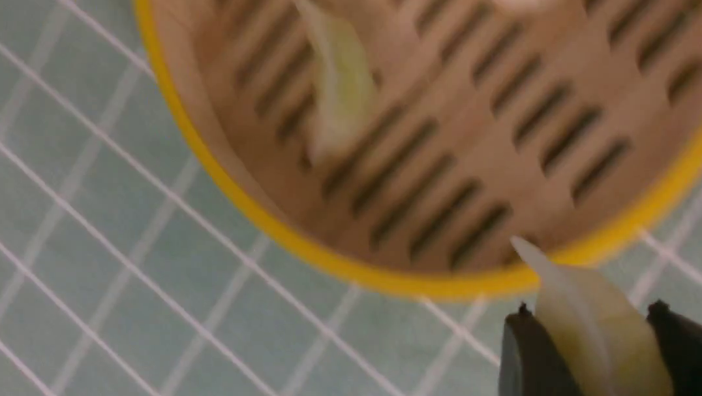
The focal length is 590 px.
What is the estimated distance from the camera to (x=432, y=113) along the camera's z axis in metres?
0.239

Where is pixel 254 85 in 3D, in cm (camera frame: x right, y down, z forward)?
(-4.0, -4.7, 25.0)

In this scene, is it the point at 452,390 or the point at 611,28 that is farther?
the point at 452,390

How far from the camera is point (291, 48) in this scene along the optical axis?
249 mm

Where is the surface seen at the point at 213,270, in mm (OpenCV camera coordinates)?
(-67, 35, 288)

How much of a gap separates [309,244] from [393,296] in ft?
0.225

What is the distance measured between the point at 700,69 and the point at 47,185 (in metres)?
0.301

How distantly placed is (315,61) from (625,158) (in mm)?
126

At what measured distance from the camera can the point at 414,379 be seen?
0.265m

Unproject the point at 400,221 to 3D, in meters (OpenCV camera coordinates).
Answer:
(0.020, 0.010, 0.241)

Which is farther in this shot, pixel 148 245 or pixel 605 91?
pixel 148 245

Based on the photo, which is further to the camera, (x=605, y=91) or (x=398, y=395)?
(x=398, y=395)

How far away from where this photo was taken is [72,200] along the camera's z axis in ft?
1.000

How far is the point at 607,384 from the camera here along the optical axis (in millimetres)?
98

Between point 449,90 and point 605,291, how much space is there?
0.143 m

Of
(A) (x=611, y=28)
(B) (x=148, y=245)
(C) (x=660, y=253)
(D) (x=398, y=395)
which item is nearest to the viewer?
(A) (x=611, y=28)

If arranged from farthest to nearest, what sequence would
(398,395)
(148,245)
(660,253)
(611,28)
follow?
(148,245) > (398,395) > (660,253) > (611,28)

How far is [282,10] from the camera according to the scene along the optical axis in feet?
0.818

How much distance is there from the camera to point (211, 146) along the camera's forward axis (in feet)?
0.757

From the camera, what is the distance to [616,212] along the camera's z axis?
0.695ft

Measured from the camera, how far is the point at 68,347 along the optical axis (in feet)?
0.997

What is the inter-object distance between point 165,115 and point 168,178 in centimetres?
3.1
